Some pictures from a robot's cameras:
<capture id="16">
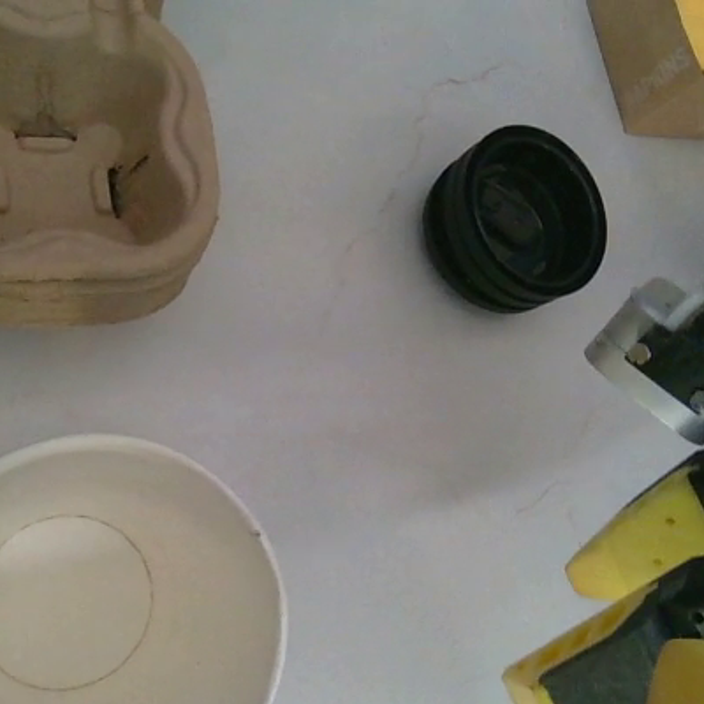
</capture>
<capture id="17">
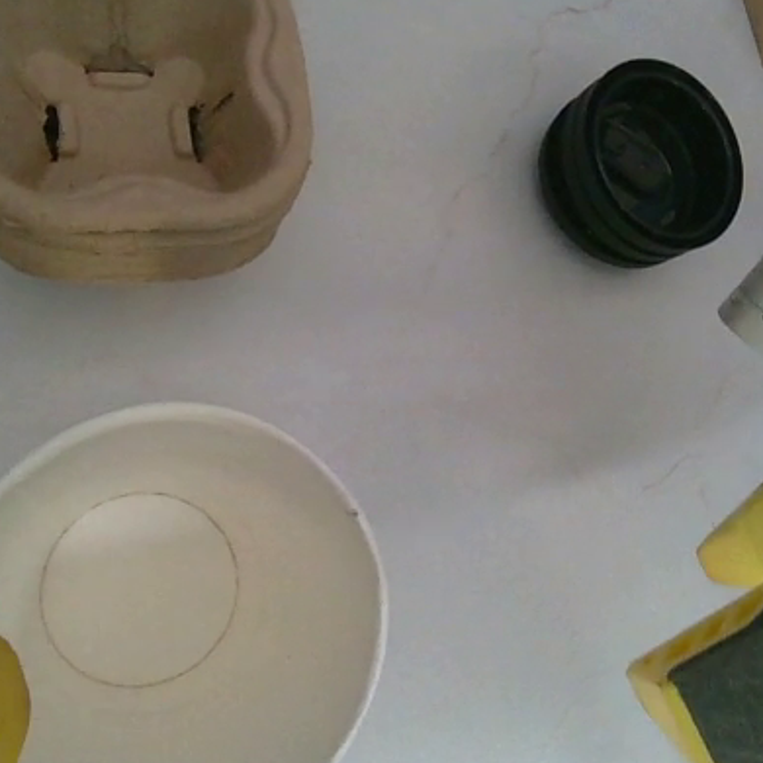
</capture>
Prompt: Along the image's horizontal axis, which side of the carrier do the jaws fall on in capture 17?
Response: right

